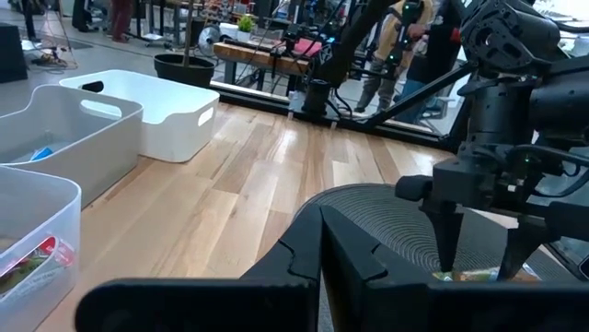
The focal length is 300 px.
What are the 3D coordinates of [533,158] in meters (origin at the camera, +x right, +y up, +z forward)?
(0.215, 0.010, 0.267)

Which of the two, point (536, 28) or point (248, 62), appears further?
point (248, 62)

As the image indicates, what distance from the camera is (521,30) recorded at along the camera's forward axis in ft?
0.897

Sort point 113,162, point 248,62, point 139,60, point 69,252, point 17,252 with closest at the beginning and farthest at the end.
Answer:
point 17,252 → point 69,252 → point 113,162 → point 248,62 → point 139,60

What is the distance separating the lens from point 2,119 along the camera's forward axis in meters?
0.344

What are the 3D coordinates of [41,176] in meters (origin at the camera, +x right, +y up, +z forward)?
(-0.197, -0.006, 0.227)

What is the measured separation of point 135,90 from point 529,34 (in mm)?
560

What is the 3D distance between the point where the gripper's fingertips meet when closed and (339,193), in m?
0.346

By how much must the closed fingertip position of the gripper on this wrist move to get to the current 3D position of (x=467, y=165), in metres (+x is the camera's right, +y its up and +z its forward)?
(0.148, 0.022, 0.164)

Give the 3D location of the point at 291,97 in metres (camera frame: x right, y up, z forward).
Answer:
(-0.015, 0.198, 0.828)

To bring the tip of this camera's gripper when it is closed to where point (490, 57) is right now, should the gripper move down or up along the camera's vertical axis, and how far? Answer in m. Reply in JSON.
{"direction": "up", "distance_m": 0.126}

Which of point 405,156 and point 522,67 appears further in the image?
point 405,156

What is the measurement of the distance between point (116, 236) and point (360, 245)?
11.70 inches

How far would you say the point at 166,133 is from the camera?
0.403 meters

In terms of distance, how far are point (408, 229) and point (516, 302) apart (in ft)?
1.301

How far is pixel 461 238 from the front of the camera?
407 mm

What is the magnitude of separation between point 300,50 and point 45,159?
1.865 meters

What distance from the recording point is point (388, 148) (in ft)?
2.262

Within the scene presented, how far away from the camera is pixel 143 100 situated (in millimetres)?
525

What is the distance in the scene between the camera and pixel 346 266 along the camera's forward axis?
0.228ft

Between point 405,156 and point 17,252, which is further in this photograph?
point 405,156

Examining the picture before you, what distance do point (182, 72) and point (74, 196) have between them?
400mm

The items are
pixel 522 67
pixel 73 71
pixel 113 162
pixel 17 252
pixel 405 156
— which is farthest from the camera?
pixel 73 71

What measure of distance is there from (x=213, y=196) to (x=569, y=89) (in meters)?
0.371

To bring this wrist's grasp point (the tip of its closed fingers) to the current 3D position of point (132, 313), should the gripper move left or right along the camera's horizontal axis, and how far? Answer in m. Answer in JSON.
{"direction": "left", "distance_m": 0.029}

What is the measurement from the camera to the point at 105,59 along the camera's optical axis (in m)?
3.225

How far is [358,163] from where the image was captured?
1.888ft
